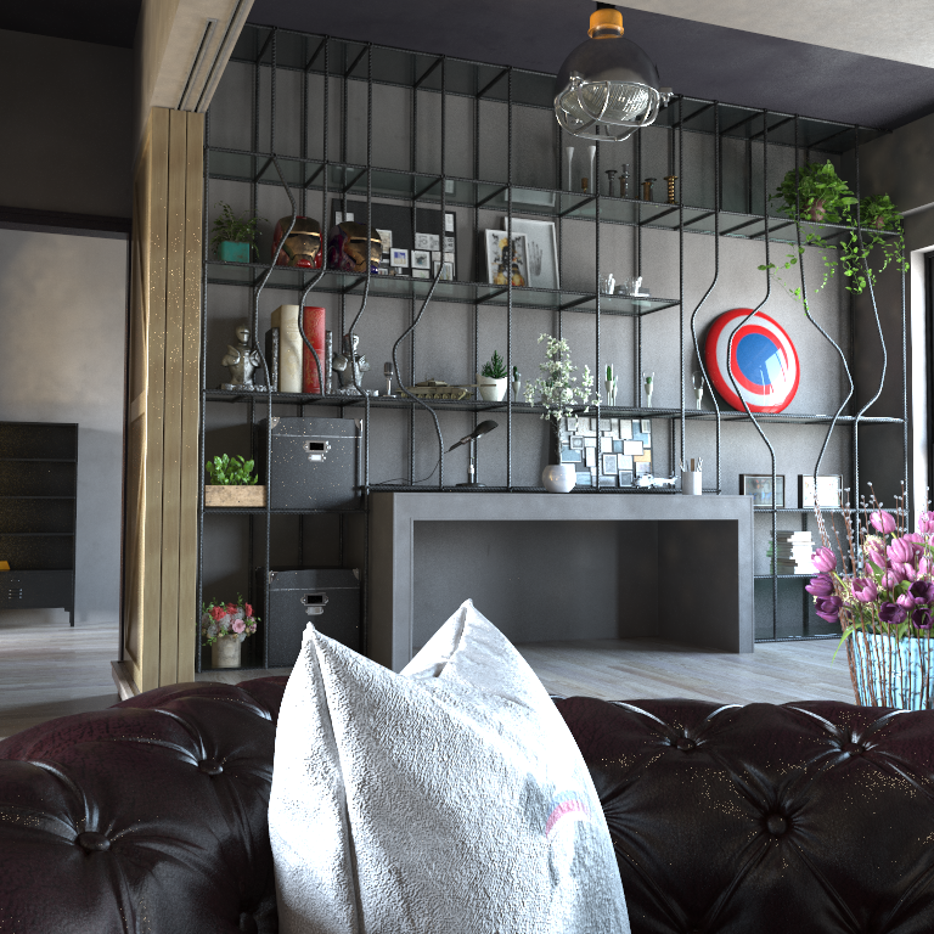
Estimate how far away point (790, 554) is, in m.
6.80
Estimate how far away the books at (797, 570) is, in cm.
680.9
